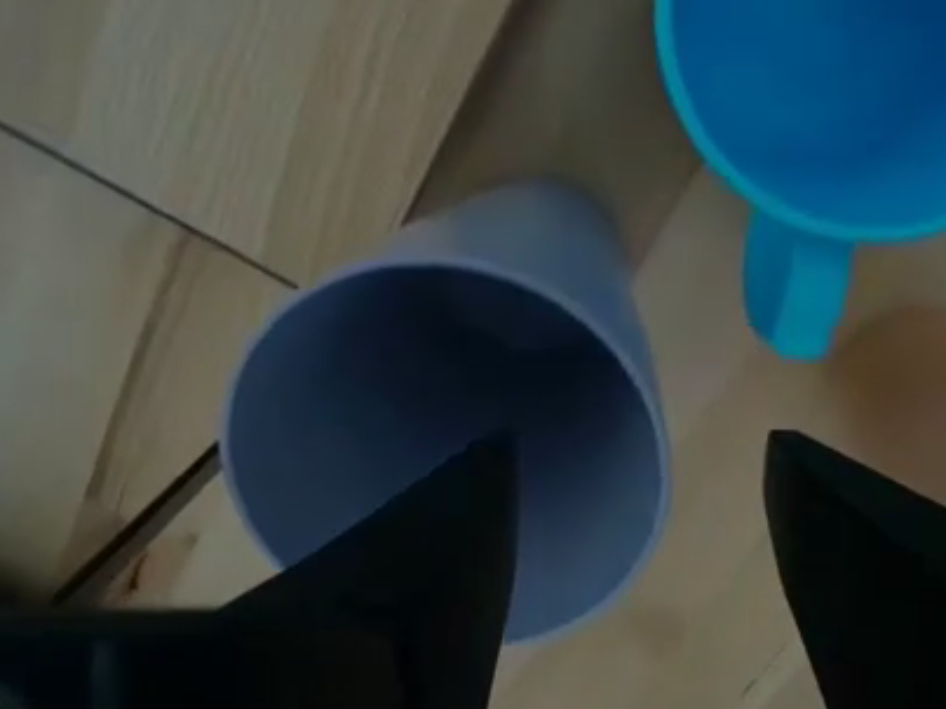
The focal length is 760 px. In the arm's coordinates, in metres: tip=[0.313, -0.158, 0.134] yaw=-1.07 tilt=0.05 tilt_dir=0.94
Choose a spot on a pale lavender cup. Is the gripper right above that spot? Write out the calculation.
Pale lavender cup: at (444, 421)
Spot straight below the gripper: (649, 431)
Offset right in the image ≈ -0.051 m
Offset up in the image ≈ -0.031 m
Image right, in the arm's axes = (cos(yaw), sin(yaw)) = (cos(-1.07), sin(-1.07)) = (0.480, -0.877)
Image up, in the arm's axes = (-sin(yaw), cos(yaw)) = (0.877, 0.480)
Move = offset right × image right + offset up × image up = -0.051 × (0.480, -0.877) + (-0.031) × (0.877, 0.480) = (-0.052, 0.030) m
Target = tip + move = (0.313, -0.158) + (-0.052, 0.030) = (0.261, -0.128) m
Distance to move = √((-0.052)² + 0.030²) = 0.060 m
Lined up (within 0.02 m)? 0.060 ≥ 0.02, so no
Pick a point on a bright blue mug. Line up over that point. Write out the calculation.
Bright blue mug: at (921, 55)
Spot straight below the gripper: (649, 431)
Offset right in the image ≈ 0.081 m
Offset up in the image ≈ 0.064 m
Image right, in the arm's axes = (cos(yaw), sin(yaw)) = (cos(-1.07), sin(-1.07)) = (0.480, -0.877)
Image up, in the arm's axes = (-sin(yaw), cos(yaw)) = (0.877, 0.480)
Move = offset right × image right + offset up × image up = 0.081 × (0.480, -0.877) + 0.064 × (0.877, 0.480) = (0.095, -0.040) m
Target = tip + move = (0.313, -0.158) + (0.095, -0.040) = (0.408, -0.198) m
Distance to move = √(0.095² + (-0.040)²) = 0.103 m
Lined up before the move (within 0.02 m)? 0.103 ≥ 0.02, so no
